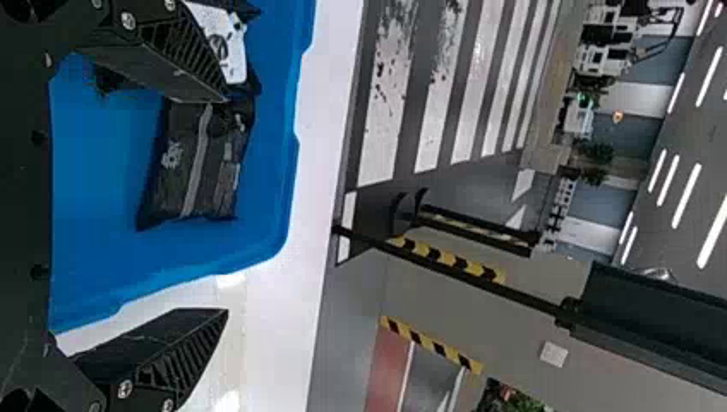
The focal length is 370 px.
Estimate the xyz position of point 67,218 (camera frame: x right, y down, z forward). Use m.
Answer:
(-0.221, 0.011, 0.274)

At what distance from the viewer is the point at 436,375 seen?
499.8 centimetres

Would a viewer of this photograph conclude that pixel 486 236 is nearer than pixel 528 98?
Yes

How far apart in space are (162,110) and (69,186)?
0.090 metres

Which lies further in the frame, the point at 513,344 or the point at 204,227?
the point at 513,344

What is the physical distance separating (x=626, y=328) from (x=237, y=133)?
1545 mm

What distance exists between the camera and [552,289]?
88.12 inches

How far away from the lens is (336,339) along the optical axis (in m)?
2.382

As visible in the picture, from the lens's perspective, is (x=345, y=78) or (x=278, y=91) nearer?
(x=278, y=91)

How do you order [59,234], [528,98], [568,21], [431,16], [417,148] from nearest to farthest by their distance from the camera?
[59,234] → [431,16] → [417,148] → [528,98] → [568,21]

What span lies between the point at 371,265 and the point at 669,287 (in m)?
1.578

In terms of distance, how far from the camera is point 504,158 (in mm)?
5089

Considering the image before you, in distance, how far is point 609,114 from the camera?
1087.1cm

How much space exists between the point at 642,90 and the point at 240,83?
13.035 meters

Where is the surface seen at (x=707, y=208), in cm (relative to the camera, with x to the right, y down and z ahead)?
(494.2, 5.7, 529.1)

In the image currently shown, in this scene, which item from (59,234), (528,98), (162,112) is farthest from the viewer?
(528,98)

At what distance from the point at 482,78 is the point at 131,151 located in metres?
3.513

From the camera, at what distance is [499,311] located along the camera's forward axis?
2.329 meters

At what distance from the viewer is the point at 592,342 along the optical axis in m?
1.494

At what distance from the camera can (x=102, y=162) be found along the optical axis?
282 mm

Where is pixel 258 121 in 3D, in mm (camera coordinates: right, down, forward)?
(-100, -79, 350)

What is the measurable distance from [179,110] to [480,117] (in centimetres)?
368.6

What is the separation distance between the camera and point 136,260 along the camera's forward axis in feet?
0.936
